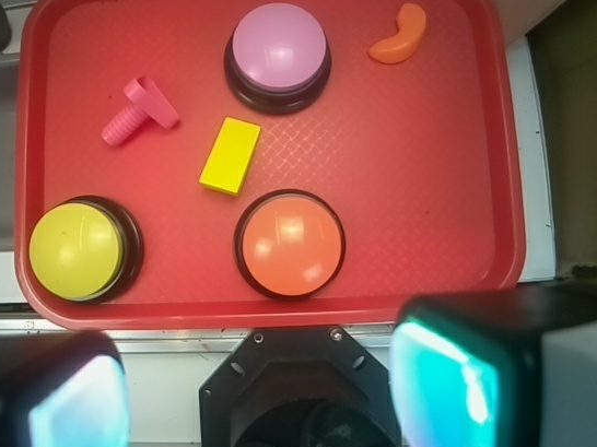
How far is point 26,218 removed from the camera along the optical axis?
263 millimetres

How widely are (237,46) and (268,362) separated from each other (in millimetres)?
239

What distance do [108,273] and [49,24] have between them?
229 millimetres

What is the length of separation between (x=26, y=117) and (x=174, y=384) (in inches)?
9.84

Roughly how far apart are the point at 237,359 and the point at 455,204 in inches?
8.53

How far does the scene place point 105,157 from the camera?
0.927 ft

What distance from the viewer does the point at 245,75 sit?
0.883 ft

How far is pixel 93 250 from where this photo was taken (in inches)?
9.79

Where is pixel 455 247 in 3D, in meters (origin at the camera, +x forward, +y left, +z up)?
(0.307, -0.130, -0.020)

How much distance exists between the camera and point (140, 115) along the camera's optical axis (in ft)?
0.88

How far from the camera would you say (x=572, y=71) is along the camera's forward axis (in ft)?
0.95

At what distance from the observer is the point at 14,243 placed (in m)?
0.26

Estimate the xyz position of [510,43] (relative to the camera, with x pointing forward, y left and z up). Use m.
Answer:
(0.302, -0.179, 0.152)

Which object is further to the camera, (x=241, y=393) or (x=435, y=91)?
(x=435, y=91)

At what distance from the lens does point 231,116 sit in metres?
0.29

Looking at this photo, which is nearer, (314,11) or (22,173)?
(22,173)

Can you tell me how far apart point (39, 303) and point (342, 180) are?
263 millimetres

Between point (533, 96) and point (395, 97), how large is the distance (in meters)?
0.13

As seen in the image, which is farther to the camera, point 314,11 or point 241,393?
point 314,11

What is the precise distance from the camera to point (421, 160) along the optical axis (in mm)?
309

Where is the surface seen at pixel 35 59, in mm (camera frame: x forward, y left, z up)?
(274, 222, 140)
